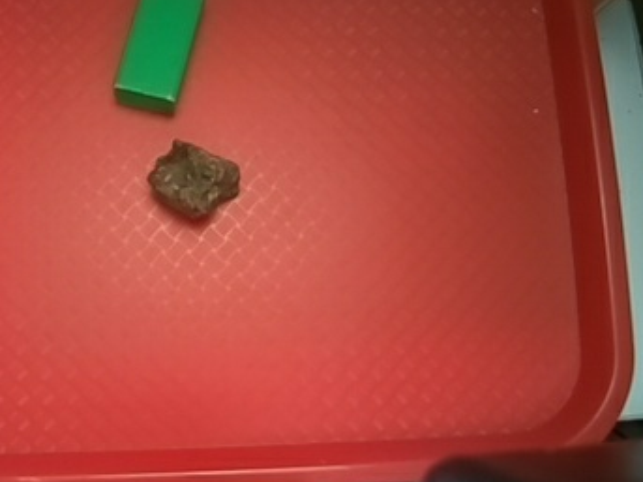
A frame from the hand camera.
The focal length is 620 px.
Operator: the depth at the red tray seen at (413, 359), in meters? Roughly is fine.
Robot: 0.27 m or so.
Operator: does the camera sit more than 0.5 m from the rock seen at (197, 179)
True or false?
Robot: false
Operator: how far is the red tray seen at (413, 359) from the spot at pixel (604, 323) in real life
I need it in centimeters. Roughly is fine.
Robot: I get 8 cm.
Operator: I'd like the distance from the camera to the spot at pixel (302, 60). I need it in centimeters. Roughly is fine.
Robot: Somewhere near 29 cm.
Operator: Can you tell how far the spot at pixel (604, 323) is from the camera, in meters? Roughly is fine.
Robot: Close to 0.28 m.
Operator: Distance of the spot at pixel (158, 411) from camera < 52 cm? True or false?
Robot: true
